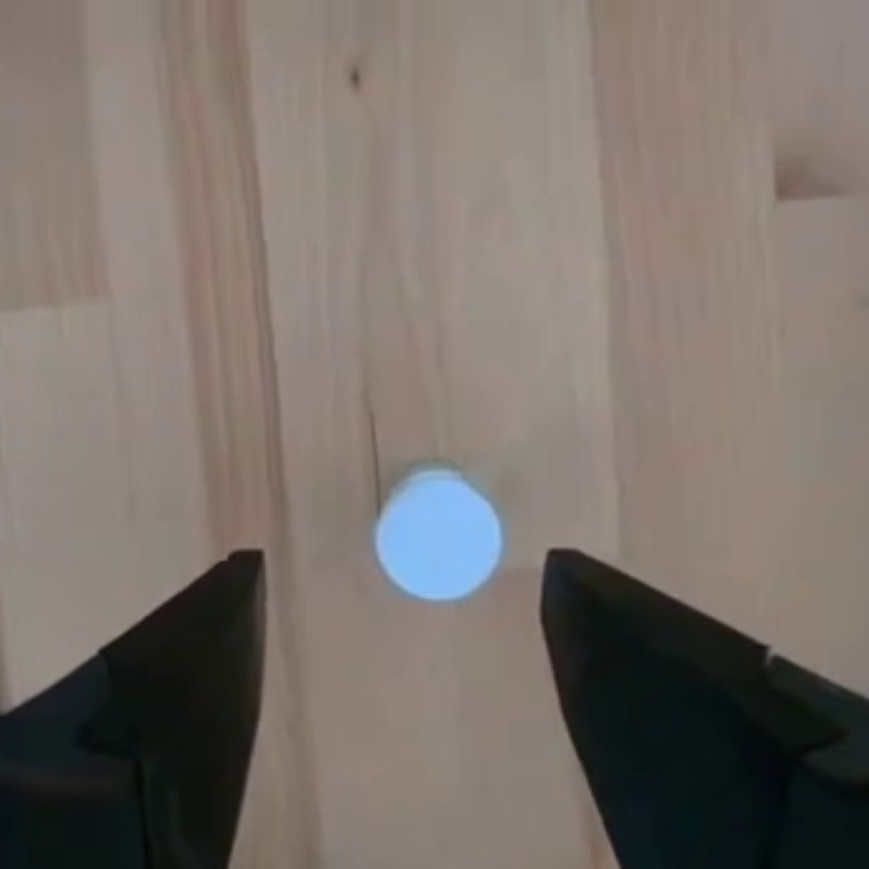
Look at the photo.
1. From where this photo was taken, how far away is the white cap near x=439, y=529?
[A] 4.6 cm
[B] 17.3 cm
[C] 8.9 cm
B
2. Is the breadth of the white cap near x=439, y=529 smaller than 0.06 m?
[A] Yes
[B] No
A
